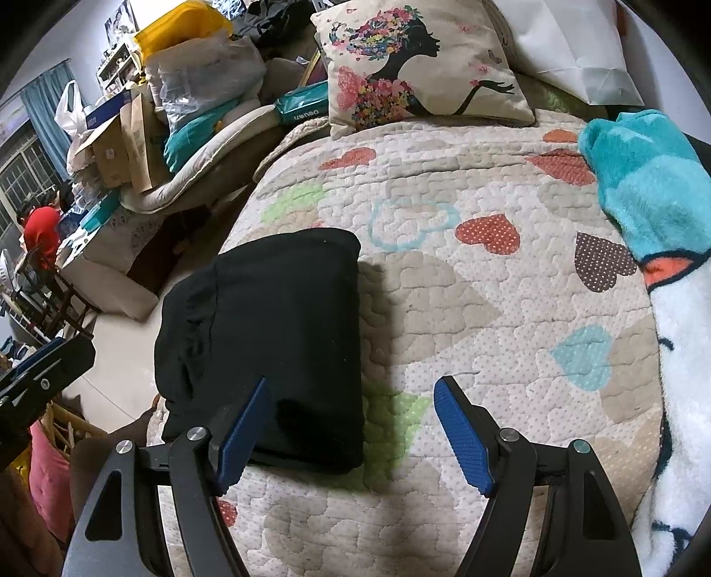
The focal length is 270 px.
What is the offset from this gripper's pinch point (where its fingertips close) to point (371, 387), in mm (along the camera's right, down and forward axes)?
(12, 21, 55)

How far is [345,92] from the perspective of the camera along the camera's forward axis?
38.6cm

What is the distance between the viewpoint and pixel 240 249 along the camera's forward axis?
0.21 metres

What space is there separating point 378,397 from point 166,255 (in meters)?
1.29

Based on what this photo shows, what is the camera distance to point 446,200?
0.28 m

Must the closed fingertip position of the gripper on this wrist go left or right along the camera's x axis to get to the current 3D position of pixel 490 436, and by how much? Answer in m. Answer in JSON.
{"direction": "right", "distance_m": 0.043}

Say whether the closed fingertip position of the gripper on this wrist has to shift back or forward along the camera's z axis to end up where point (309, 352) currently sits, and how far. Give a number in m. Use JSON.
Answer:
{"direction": "forward", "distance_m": 0.021}

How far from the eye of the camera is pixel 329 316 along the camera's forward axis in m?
0.16

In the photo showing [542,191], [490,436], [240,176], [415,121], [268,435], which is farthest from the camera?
[240,176]

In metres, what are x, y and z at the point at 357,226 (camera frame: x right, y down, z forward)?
(0.006, -0.086, 0.289)

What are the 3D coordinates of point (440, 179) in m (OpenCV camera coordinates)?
(0.109, -0.155, 0.298)

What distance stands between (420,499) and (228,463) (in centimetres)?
11.9

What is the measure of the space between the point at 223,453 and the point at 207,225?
1.45m

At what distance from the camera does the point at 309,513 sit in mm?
137

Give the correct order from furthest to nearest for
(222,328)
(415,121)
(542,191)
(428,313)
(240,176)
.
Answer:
(240,176), (415,121), (542,191), (428,313), (222,328)

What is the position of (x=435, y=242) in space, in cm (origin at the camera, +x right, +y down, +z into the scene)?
(7.9, -6.0, 24.6)

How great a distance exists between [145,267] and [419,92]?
1233mm

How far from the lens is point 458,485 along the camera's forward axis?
0.13 metres

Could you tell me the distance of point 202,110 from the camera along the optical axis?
1.698 feet

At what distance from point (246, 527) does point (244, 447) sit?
0.13m

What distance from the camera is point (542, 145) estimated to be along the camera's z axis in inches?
10.44

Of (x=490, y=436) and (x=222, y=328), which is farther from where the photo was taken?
(x=222, y=328)

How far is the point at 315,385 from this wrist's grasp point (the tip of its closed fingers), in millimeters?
23

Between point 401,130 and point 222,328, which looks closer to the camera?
point 222,328

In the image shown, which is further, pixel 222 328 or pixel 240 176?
pixel 240 176

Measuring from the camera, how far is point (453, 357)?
0.18m

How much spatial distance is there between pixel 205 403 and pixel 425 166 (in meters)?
0.35
